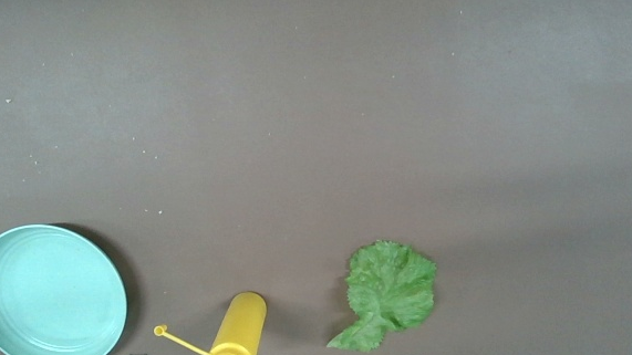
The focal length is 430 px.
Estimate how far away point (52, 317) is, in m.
0.563
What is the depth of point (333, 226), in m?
0.536
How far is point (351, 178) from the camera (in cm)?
52.4
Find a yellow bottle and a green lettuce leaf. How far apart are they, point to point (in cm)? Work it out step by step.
Yellow bottle: pixel (235, 347), depth ≈ 42.2 cm
Green lettuce leaf: pixel (390, 279), depth ≈ 53.9 cm
Gap in the image plane ≈ 18.2 cm
Depth gap = 53.9 − 42.2 = 11.7 cm
Straight-line distance = √(gap in the image plane² + depth gap²) = √(18.2² + 11.7²) = 21.6 cm
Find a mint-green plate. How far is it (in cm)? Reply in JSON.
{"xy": [48, 295], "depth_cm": 55.7}
